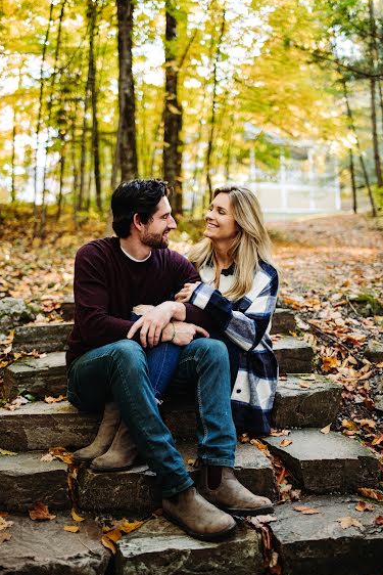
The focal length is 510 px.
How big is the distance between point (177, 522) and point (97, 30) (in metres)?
7.70

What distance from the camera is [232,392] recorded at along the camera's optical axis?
3.22 meters

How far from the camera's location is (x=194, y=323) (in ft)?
10.0

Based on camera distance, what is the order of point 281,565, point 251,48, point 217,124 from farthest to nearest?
1. point 217,124
2. point 251,48
3. point 281,565

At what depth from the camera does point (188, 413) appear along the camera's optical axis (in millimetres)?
3204

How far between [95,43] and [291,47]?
12.7 ft

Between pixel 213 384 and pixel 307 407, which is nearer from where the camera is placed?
pixel 213 384

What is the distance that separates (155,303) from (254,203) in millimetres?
963

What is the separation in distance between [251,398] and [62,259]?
4.90 meters

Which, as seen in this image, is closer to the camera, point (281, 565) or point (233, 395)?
point (281, 565)

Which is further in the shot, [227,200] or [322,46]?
[322,46]

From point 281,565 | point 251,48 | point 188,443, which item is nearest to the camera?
point 281,565

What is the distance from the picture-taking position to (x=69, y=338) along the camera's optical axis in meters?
3.15

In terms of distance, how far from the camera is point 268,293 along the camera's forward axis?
328cm

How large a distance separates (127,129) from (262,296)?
4.80 meters

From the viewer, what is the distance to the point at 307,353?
3.93 metres

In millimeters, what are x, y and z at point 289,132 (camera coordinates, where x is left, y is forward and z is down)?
(-2093, 10790, -3305)

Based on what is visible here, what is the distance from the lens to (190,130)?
1253 centimetres

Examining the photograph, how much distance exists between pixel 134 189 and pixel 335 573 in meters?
2.38

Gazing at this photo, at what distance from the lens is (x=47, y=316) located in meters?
4.72

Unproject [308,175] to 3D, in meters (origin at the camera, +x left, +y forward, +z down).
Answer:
(-5.94, 25.59, -5.66)

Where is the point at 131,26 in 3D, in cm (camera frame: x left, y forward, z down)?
(79, 659, -342)

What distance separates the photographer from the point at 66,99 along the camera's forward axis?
8.89 m
